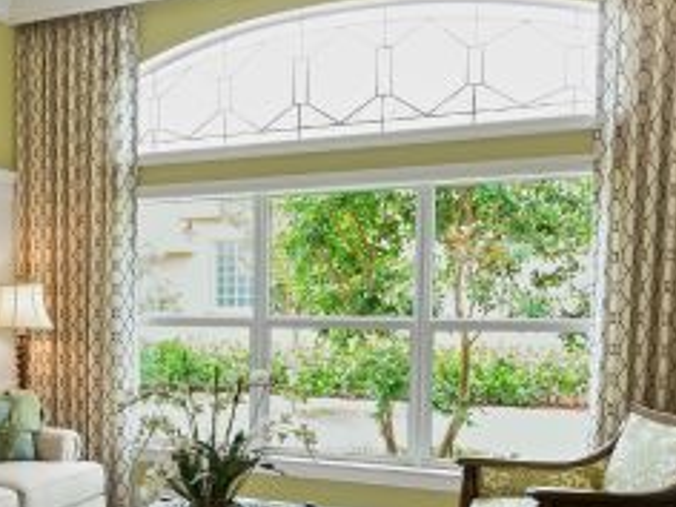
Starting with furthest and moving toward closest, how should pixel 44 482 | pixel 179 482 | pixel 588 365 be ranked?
pixel 588 365
pixel 44 482
pixel 179 482

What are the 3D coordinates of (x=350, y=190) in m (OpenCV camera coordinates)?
(0.04, -0.33, 4.75)

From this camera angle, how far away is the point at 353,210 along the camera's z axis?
15.8 ft

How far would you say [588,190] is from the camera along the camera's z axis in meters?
4.49

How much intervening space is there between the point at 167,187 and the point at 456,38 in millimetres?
1750

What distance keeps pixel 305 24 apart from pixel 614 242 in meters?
2.05

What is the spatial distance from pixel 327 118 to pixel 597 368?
76.0 inches

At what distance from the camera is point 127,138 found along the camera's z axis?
4.85 metres

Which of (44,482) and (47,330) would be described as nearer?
(44,482)

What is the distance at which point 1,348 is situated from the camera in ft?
15.9

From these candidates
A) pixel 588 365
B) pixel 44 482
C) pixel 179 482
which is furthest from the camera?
pixel 588 365

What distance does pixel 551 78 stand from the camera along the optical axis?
4.56 m

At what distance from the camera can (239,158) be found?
483 cm

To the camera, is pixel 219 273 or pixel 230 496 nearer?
pixel 230 496

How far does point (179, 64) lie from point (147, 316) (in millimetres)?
1528

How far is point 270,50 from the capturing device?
195 inches

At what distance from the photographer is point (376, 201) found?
4781mm

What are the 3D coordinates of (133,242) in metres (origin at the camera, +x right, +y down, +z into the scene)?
(-1.23, -0.07, 4.85)

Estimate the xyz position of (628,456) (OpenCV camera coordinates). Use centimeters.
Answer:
(118, 86, 363)

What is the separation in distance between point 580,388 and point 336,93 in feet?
6.68

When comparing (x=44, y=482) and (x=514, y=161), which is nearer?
(x=44, y=482)

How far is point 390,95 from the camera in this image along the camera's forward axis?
473 cm

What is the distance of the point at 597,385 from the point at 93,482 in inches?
98.6
